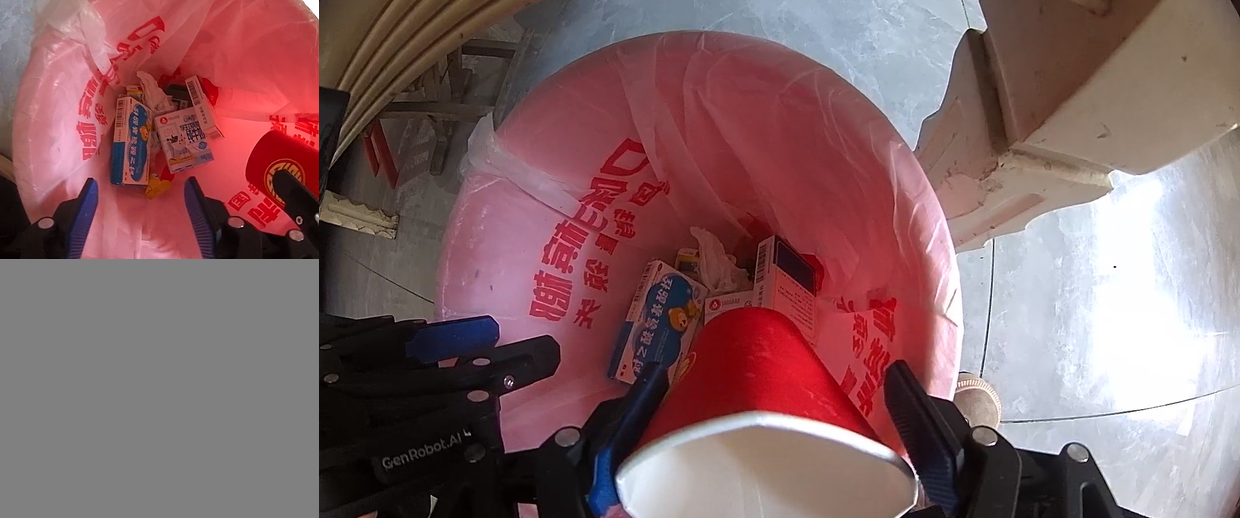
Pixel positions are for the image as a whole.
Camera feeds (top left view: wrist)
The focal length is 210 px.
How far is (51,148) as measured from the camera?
4.44 inches

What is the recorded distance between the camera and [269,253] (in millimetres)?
65

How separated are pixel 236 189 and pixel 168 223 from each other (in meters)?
0.094

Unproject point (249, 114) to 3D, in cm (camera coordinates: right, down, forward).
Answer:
(11.8, -1.9, 26.1)

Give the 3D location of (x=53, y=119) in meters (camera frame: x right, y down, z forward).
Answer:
(-0.061, -0.006, 0.113)

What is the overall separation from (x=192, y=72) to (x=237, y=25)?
0.136m

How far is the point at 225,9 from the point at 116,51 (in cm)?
9.6

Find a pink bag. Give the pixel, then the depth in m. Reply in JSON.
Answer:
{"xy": [247, 47], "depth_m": 0.188}

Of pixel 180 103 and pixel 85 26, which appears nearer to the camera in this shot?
pixel 85 26

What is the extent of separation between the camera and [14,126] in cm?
8.8

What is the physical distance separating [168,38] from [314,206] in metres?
0.185

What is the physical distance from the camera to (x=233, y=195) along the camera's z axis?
9.50 inches

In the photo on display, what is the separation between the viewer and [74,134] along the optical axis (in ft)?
0.504

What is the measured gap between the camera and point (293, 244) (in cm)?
6.1

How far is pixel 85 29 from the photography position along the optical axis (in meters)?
0.095

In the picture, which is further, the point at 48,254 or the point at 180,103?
the point at 180,103

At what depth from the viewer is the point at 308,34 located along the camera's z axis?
0.412 feet

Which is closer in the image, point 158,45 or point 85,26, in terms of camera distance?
point 85,26
